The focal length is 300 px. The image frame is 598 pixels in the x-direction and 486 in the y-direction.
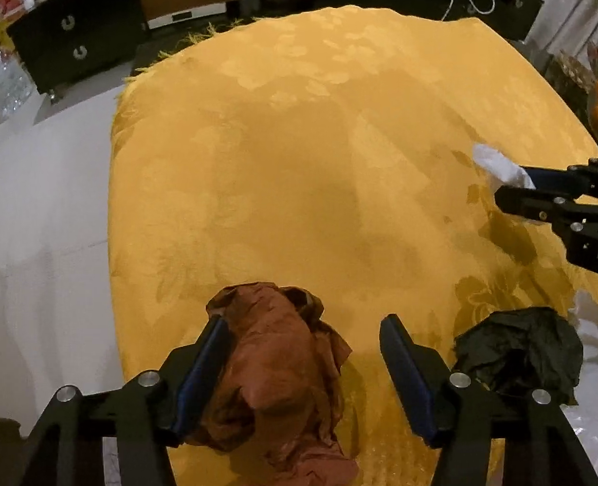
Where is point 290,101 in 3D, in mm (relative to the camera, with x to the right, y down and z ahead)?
(-7, -114, 225)

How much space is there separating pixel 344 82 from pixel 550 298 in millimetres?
249

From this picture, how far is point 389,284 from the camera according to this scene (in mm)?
165

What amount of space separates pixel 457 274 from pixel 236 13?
1.230 metres

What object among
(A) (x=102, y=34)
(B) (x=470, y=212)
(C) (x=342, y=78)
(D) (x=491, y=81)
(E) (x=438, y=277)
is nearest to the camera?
(E) (x=438, y=277)

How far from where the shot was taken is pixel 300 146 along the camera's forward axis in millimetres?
204

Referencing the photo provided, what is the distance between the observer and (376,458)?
0.123 m

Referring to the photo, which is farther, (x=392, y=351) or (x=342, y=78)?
(x=342, y=78)

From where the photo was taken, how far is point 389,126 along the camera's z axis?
219 mm

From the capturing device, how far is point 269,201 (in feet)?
0.604

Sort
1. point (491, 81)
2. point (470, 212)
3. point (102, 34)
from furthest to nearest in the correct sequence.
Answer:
1. point (102, 34)
2. point (491, 81)
3. point (470, 212)

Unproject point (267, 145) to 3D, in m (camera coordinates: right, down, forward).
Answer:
(-0.022, -0.069, 0.203)

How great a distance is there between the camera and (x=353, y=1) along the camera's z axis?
82.3 centimetres

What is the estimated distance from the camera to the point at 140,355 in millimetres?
141

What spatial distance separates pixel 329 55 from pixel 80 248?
672 mm

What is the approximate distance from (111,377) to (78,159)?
63.5cm

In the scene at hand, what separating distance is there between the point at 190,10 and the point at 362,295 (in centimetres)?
115.9

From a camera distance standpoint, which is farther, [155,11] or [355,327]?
[155,11]

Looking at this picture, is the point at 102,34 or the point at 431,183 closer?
the point at 431,183

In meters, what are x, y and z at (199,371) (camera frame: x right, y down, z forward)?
(-0.029, 0.038, 0.080)

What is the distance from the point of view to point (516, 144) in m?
0.229

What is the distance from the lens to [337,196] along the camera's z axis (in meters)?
0.188

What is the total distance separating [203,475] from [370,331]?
0.120 m
